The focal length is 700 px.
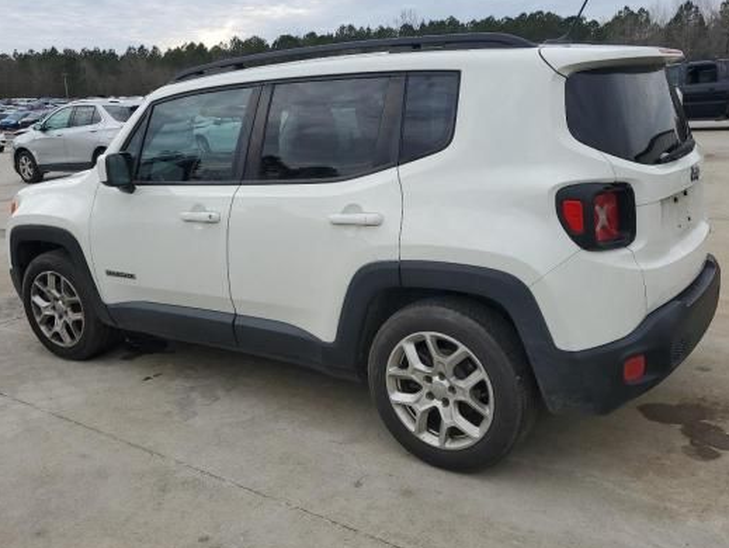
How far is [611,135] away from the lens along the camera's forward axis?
273 centimetres

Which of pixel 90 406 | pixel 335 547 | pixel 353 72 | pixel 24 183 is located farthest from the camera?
pixel 24 183

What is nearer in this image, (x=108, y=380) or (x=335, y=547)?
(x=335, y=547)

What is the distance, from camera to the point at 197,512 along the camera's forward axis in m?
2.87

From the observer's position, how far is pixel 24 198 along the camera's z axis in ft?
15.1

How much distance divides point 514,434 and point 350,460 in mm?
807

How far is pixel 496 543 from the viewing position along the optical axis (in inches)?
103

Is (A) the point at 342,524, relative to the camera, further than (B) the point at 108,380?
No

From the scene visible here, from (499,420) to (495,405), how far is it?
0.07 m

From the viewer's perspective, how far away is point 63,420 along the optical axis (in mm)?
3729

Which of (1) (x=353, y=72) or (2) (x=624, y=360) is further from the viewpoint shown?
(1) (x=353, y=72)

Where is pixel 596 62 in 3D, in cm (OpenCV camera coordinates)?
(91, -83, 275)

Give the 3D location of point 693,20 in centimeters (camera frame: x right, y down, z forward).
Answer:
(3357, -2590, 7176)

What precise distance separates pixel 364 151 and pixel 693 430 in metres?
2.04

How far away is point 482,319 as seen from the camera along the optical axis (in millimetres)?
2844

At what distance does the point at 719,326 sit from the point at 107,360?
405 cm

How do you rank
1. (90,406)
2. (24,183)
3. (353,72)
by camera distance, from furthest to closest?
(24,183), (90,406), (353,72)

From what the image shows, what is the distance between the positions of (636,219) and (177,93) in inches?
99.6

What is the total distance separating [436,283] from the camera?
2873mm

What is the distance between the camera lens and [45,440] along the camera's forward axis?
11.5 ft

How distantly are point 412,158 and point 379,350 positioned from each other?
0.85 meters

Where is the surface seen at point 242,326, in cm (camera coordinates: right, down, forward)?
(-63, 27, 358)

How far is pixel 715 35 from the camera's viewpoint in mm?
67699
